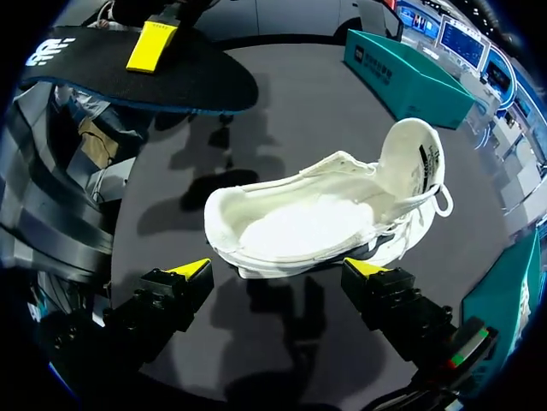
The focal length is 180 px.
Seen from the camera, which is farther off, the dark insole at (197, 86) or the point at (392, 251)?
point at (392, 251)
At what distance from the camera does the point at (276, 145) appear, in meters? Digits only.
0.300
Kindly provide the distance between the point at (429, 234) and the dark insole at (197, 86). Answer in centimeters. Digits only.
34.8
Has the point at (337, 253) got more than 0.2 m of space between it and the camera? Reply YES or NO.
NO
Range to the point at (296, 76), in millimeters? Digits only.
424
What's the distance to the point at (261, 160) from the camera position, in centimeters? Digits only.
28.6
